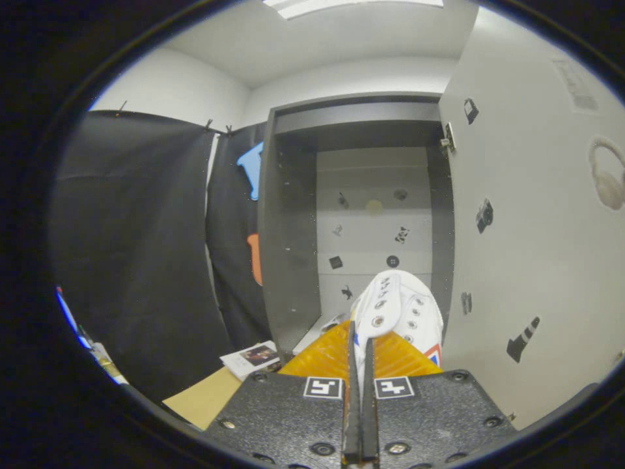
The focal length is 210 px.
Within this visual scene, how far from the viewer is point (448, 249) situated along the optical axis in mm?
358

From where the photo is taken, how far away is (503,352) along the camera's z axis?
0.10 meters

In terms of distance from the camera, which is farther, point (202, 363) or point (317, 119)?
point (202, 363)

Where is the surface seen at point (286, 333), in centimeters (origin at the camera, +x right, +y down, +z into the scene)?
(-6.4, 23.8, 41.1)

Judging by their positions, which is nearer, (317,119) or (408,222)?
(317,119)

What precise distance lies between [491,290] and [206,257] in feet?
3.89

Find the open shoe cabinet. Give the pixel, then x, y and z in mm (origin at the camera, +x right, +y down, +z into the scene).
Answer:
(362,215), at (140, -63, 584)

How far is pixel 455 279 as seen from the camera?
0.896 ft

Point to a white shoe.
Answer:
[403,312]

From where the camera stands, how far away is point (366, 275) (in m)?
0.57

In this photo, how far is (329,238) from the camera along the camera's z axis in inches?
24.18

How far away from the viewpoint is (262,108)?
1.52m

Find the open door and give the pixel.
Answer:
(538, 215)

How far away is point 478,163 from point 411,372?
25.3 centimetres

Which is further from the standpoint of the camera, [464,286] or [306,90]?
[306,90]

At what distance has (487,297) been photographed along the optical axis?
6.46 inches

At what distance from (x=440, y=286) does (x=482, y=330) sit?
0.867ft

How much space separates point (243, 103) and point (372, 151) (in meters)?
1.86

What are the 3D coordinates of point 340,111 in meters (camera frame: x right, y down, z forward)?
(0.041, -0.280, 0.353)

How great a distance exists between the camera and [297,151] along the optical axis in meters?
0.51
